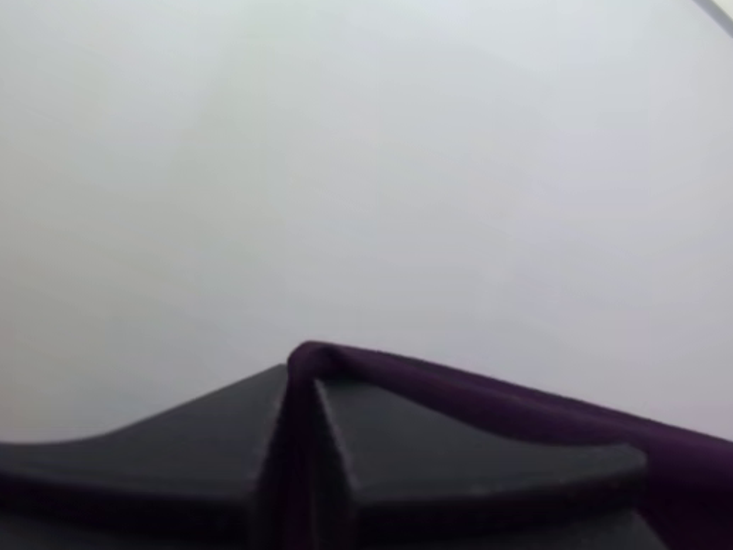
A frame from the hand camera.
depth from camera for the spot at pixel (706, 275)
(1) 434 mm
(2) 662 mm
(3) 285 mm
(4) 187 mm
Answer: 2
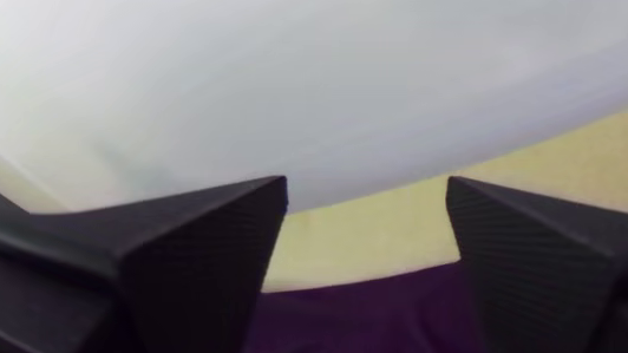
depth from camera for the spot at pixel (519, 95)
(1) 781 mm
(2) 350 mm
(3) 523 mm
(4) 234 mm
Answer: 2
